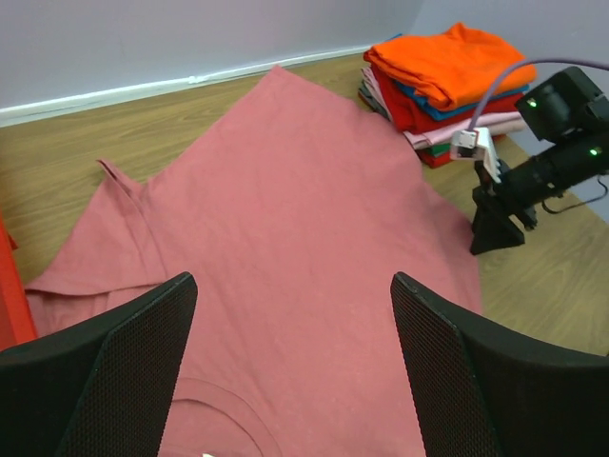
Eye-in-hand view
<question>How far does the rose-pink t-shirt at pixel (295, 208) lie from the point of view of this shot?</question>
<answer>About 53.5 cm</answer>
